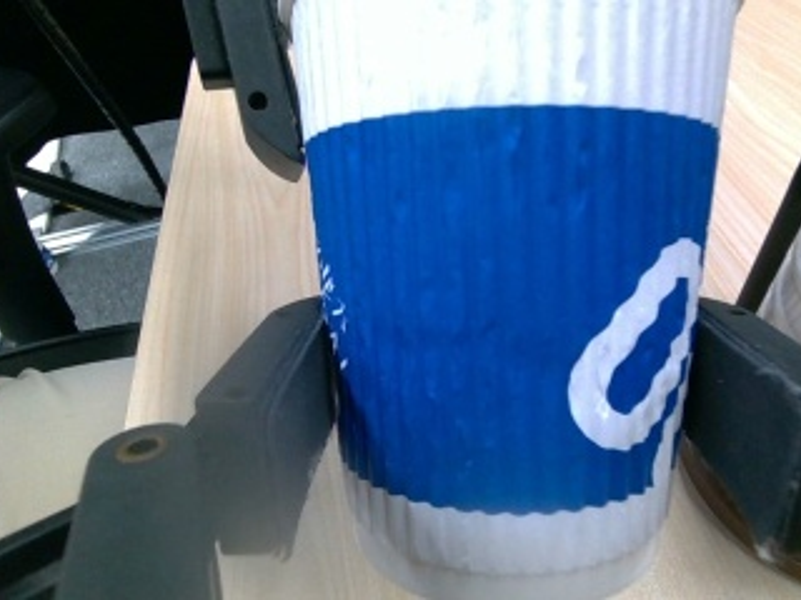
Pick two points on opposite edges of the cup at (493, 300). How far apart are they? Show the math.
True span ≈ 5.3 cm
Edges: (324, 300), (694, 300)
Span in pixels = 694 - 324 = 370 px
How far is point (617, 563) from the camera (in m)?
0.088
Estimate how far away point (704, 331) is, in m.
0.085
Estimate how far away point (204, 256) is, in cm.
29.4
